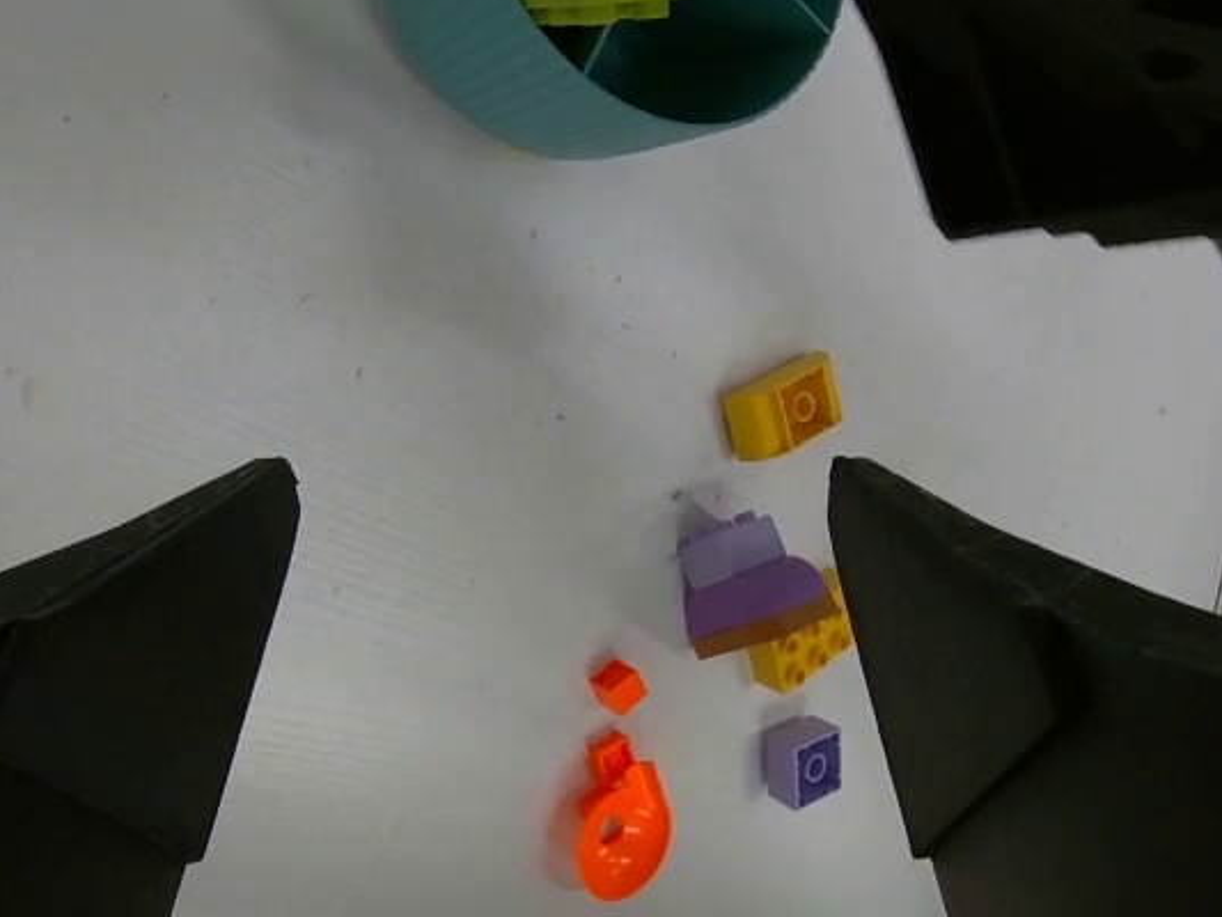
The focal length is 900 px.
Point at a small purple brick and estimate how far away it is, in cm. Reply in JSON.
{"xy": [801, 746], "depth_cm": 42.1}
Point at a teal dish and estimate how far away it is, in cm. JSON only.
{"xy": [572, 92], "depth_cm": 25.8}
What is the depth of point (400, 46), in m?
0.32
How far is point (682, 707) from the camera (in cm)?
40.6
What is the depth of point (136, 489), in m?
0.28
